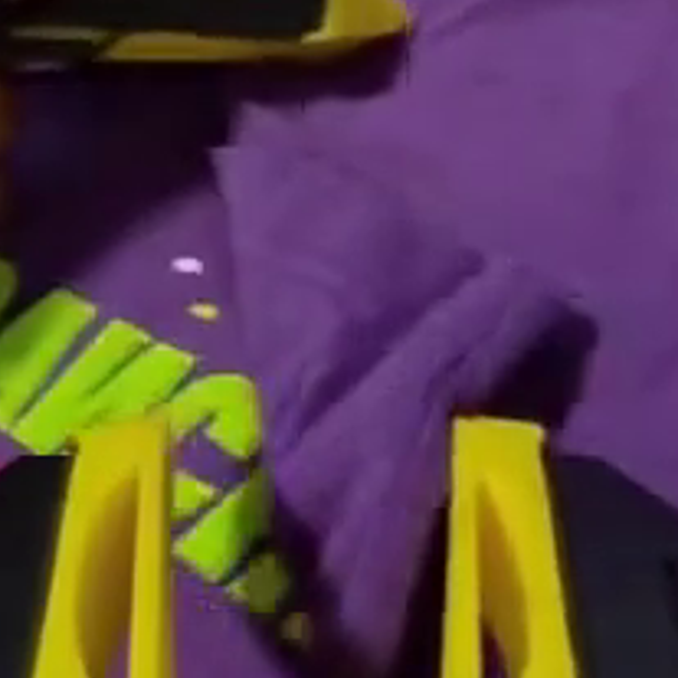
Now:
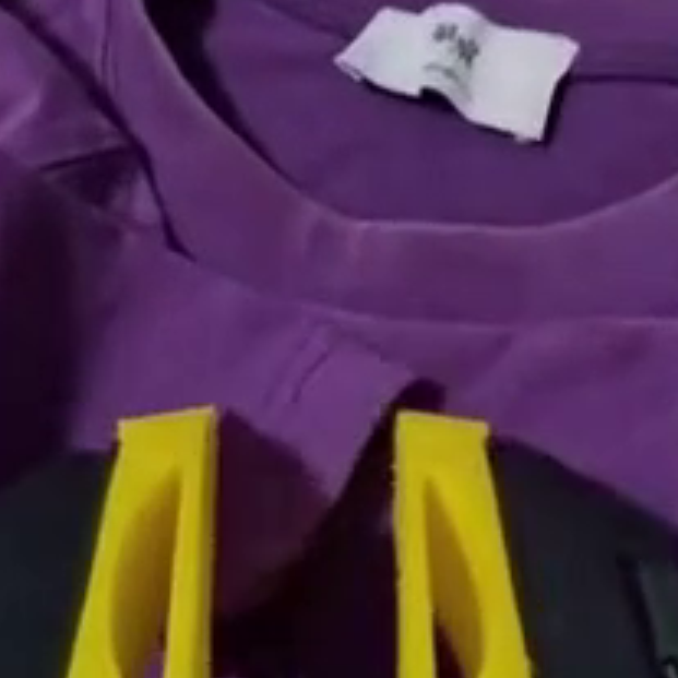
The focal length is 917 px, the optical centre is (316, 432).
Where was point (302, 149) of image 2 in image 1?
out of view
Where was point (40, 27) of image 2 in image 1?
out of view
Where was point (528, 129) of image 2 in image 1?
out of view
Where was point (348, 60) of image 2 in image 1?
out of view
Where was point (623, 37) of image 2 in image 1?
out of view
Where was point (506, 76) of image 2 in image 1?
out of view
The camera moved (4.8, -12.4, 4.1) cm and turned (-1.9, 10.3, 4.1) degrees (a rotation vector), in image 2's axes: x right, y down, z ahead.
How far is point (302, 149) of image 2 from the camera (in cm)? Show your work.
In image 1: out of view, so can't triangulate
Estimated depth ≈ 22.3 cm
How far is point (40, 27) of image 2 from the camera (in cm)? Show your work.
In image 1: out of view, so can't triangulate
Estimated depth ≈ 25.5 cm
